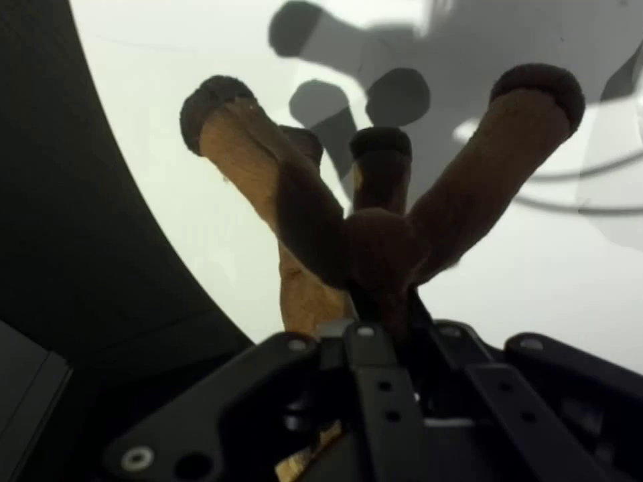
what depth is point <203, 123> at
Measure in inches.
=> 6
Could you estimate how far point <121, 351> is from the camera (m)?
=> 1.92
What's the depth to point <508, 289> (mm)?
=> 388
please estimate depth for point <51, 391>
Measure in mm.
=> 1918
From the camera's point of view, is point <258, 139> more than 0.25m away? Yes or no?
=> No
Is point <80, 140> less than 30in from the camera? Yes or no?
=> No
